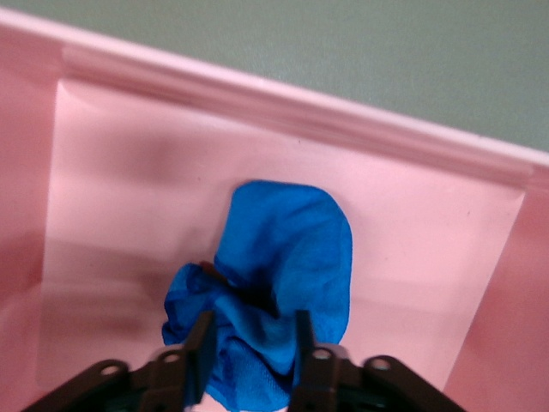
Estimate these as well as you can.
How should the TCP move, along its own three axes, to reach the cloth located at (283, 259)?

right: 0.015 m, up: 0.024 m, forward: 0.040 m

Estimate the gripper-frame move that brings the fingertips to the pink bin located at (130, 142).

left: 0.075 m, up: 0.094 m, forward: 0.043 m

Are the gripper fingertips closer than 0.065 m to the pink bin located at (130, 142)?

no

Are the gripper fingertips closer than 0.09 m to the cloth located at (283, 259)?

yes

